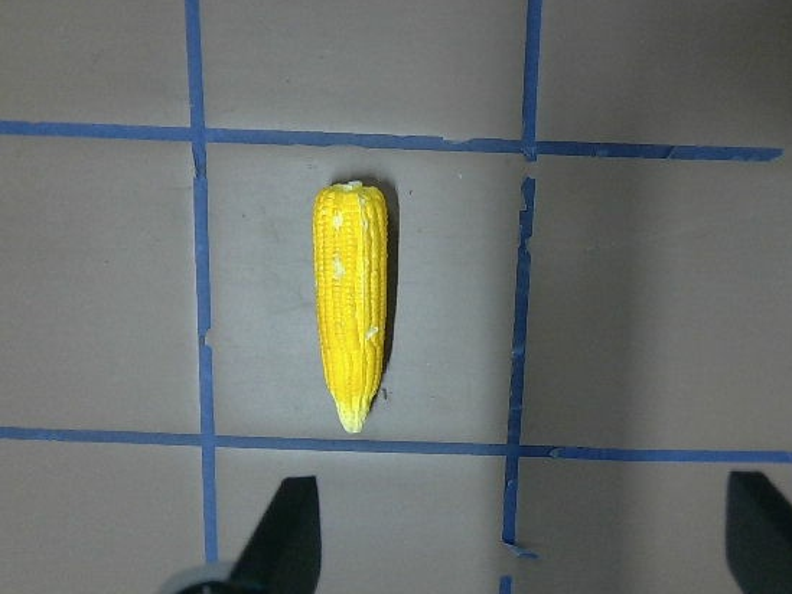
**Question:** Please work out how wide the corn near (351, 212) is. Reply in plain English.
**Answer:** 1.9 inches, roughly.

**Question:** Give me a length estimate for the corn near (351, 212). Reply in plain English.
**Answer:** I'd put the corn near (351, 212) at 7.2 inches.

